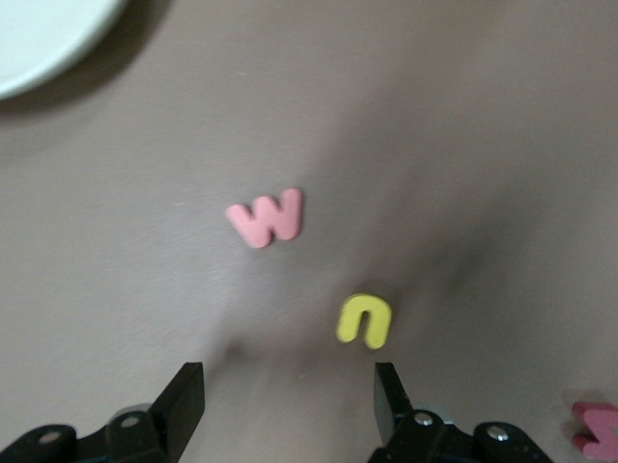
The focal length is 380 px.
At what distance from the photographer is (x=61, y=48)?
0.526 feet

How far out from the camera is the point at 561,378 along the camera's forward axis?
190 mm

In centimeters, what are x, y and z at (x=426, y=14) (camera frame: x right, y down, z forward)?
(5.9, -11.4, 19.2)

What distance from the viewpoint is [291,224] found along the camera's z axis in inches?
7.15

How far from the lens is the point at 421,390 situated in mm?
189

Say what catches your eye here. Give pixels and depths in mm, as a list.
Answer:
- red letter [596,429]: 183 mm

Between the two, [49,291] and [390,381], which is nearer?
[390,381]

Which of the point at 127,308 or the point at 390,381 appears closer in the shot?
the point at 390,381

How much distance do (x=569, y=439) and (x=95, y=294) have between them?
25.1 centimetres

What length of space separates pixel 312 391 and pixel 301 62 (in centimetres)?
16.7

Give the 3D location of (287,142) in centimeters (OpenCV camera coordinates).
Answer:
(-1.3, -4.7, 18.9)

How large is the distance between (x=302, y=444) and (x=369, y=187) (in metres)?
0.134

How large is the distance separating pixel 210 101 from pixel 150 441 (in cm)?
15.3

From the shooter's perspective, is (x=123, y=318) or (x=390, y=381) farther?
(x=123, y=318)

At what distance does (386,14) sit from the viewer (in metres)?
0.192

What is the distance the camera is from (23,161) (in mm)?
187

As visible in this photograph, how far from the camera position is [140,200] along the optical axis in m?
0.188

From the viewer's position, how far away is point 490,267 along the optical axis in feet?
0.625
